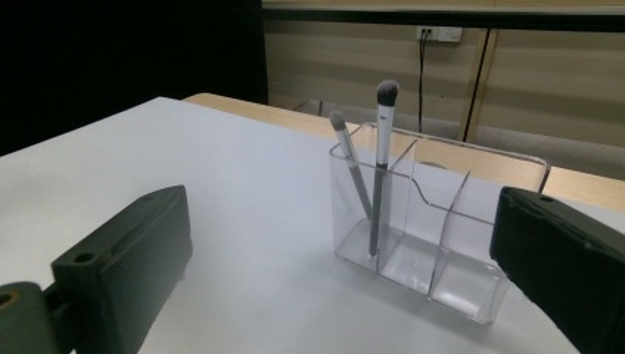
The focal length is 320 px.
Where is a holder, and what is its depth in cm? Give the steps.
Pixel: (448, 176)
Edges: (396, 282), (446, 140)
Size in the image = sqrt((446 - 396)^2 + (282 - 140)^2) = 151 px
Actual size: about 11.3 cm
Distance = focal length * actual size / size in the image = 320 * 11.3 / 151 = 23.9 cm
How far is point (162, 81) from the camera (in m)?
1.088
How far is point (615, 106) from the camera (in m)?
1.140
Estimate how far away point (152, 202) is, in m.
0.078
